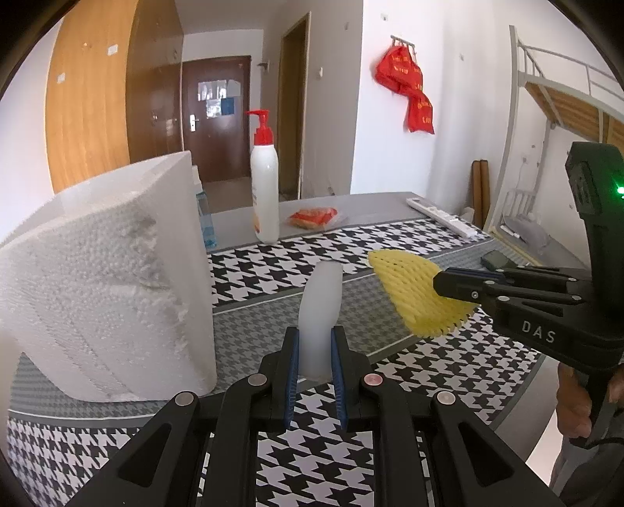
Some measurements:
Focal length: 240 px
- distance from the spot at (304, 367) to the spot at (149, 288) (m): 0.088
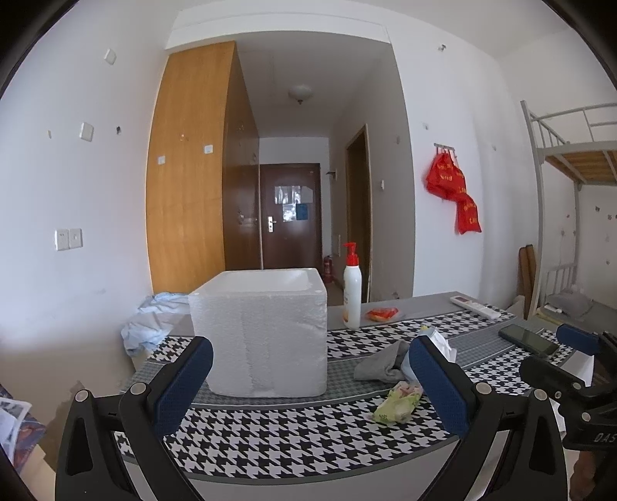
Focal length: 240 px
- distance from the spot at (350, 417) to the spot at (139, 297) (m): 1.522
